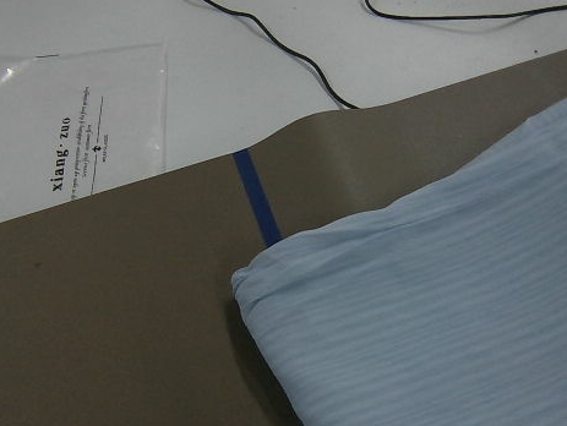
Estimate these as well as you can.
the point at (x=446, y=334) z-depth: 10.9 in
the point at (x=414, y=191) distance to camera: 12.3 in
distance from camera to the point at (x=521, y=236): 12.0 in
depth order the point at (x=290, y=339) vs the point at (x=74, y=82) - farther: The point at (x=74, y=82)
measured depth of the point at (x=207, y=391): 11.0 in
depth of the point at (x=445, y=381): 10.3 in
